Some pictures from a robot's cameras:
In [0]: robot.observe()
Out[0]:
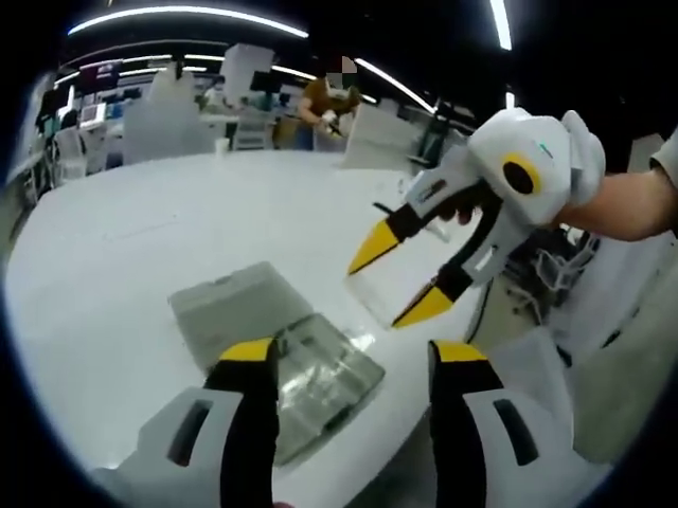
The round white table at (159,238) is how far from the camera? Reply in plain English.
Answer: 336 mm or so.
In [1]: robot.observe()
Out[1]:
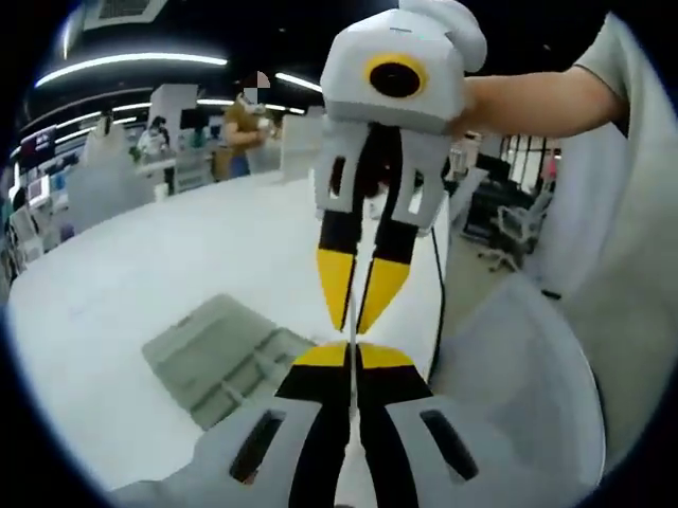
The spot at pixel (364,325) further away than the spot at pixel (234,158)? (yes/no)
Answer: No.
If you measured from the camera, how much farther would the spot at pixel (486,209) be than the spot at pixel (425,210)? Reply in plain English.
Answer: 2552 mm more distance.
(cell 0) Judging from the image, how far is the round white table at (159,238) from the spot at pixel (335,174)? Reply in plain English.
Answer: Estimated: 809 mm.
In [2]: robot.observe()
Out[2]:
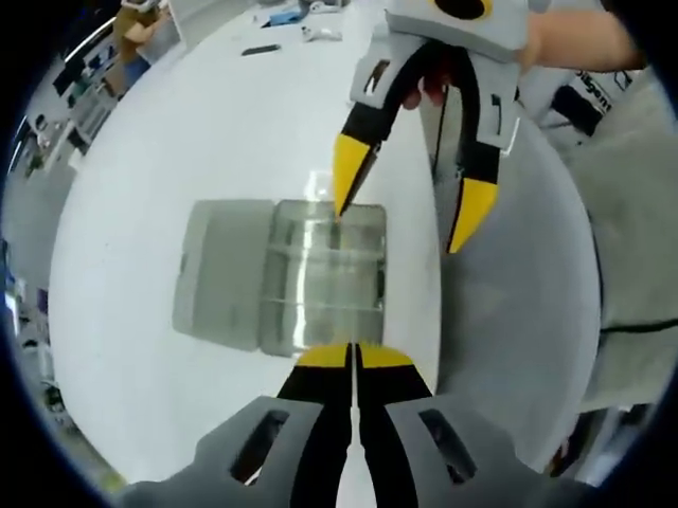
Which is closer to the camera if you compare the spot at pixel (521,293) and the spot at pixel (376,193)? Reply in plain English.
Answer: Closer: the spot at pixel (521,293)
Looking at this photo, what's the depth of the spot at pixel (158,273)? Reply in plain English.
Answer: I'd estimate 244 mm.
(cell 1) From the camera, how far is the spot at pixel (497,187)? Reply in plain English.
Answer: Depth: 2450 mm.
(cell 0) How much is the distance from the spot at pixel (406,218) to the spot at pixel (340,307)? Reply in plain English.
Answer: ~236 mm
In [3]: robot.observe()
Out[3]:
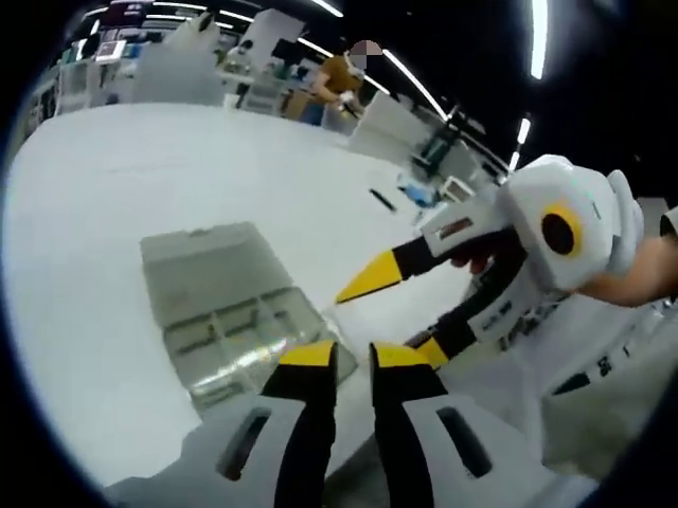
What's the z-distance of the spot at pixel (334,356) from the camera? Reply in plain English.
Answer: About 93 mm.
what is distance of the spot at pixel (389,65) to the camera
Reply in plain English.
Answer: Roughly 3324 mm.
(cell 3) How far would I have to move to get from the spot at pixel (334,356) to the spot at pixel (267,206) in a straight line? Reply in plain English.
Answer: The distance is about 381 mm.
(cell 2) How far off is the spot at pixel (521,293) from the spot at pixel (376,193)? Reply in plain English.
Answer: My estimate is 224 mm.
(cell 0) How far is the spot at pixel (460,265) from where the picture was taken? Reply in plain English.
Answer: It's 150 mm away.
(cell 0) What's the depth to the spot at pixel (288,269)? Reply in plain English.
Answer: Estimated at 393 mm.
